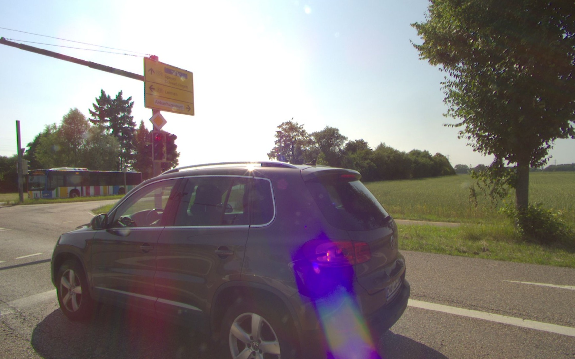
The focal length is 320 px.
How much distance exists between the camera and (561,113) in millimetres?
7627

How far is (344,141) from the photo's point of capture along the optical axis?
166 feet

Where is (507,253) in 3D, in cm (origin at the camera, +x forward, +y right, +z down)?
(695, 472, 154)

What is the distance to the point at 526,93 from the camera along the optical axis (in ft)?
23.9

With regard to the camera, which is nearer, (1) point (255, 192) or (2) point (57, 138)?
(1) point (255, 192)

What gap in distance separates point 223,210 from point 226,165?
0.45 m

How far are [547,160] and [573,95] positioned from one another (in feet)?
4.78

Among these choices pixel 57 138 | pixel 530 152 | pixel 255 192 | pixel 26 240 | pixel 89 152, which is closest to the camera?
pixel 255 192

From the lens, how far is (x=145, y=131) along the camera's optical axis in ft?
197

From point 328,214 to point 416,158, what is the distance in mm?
82639

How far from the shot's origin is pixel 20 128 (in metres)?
26.0

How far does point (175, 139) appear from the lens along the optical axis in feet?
46.0

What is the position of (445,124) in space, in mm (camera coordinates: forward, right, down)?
(9319, 4509, -1507)

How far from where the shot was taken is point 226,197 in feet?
8.86

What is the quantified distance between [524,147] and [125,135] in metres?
64.4

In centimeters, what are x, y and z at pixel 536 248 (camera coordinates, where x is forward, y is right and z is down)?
(721, 553, 149)

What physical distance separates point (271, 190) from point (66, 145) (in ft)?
160

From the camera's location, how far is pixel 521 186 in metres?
8.11

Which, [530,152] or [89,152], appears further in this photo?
[89,152]

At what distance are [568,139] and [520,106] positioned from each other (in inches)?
78.8

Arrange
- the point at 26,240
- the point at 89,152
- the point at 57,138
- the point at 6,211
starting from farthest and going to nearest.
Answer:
1. the point at 89,152
2. the point at 57,138
3. the point at 6,211
4. the point at 26,240

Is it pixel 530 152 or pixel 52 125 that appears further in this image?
pixel 52 125

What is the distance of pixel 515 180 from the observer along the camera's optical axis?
8.21 meters
